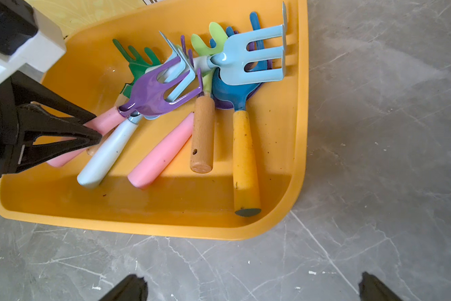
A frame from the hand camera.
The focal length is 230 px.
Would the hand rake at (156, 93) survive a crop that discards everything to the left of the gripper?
No.
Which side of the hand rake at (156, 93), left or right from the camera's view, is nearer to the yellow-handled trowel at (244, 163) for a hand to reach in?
Right.
